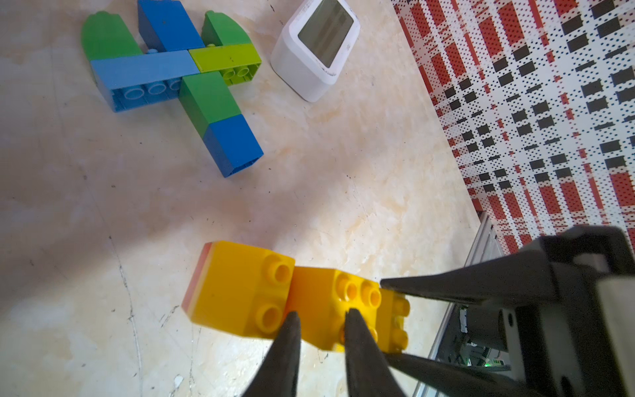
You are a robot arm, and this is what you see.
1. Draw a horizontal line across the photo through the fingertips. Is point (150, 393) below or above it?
Point (150, 393) appears below the fingertips in the photo.
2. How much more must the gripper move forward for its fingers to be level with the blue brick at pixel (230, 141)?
Roughly 127 millimetres.
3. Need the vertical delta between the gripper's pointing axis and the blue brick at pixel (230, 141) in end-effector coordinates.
41 millimetres up.
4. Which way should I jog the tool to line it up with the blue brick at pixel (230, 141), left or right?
Left, that's it.
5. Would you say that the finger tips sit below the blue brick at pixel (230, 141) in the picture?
Yes.
